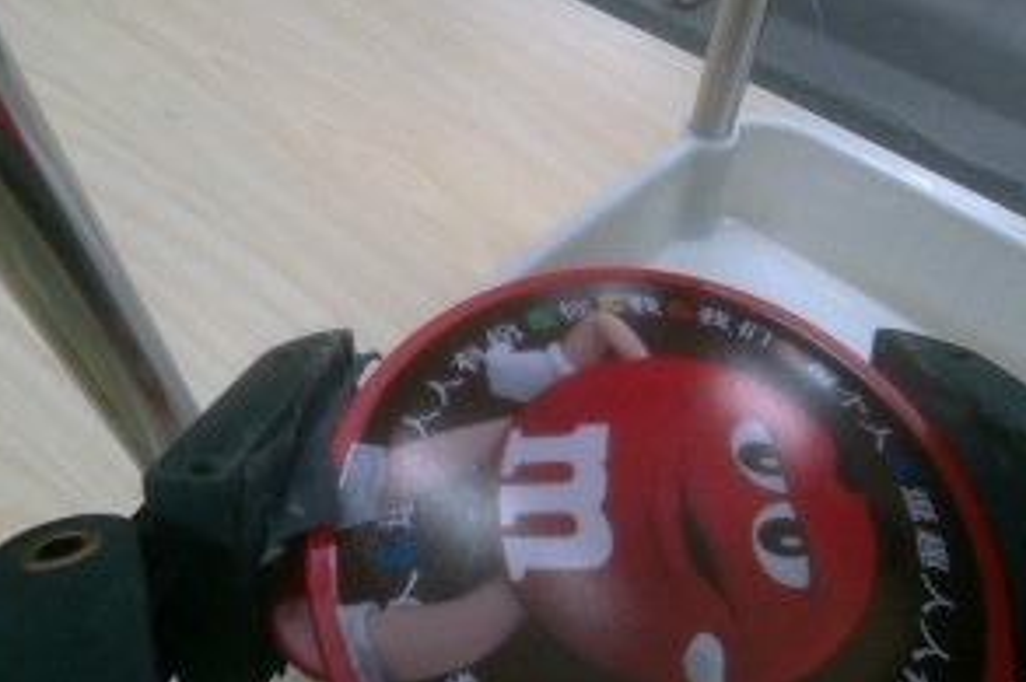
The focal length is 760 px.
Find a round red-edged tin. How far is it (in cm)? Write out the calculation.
Pixel: (649, 477)
Edges: (344, 507), (975, 507)
Size in pixels = 975 - 344 = 631 px
True size: about 6.3 cm
Distance from the camera = focal length * true size / size in pixels = 760 * 6.3 / 631 = 7.6 cm
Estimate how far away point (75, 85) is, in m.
0.324
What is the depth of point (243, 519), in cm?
6.6
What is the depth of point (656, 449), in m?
0.078
